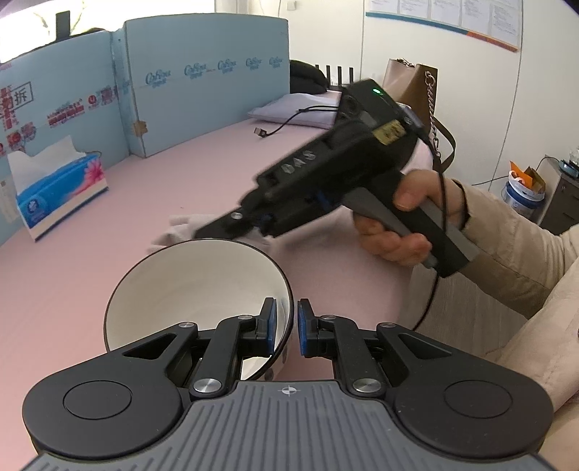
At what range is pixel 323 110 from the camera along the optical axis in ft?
1.79

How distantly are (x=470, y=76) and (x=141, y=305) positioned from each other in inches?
84.78

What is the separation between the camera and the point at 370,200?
0.659 feet

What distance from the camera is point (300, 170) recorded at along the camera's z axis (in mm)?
160

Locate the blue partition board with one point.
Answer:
[72, 101]

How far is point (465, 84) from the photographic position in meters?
1.36

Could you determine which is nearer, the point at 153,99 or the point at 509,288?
the point at 509,288

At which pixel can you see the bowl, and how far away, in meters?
(195,290), 0.166 meters

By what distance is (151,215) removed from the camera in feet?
0.98

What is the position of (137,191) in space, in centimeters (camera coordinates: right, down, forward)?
(-22.1, -7.7, 34.7)

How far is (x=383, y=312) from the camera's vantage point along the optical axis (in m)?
0.20

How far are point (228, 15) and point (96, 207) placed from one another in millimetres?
481

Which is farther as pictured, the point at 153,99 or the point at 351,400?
the point at 153,99

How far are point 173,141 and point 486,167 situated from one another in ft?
6.92

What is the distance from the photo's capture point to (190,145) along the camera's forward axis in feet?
1.59

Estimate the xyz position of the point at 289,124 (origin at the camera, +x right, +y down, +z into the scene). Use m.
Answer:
(0.001, -0.268, 0.571)

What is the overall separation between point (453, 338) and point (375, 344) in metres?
1.12

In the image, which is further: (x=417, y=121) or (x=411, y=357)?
(x=417, y=121)

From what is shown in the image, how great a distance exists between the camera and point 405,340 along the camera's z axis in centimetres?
8.2
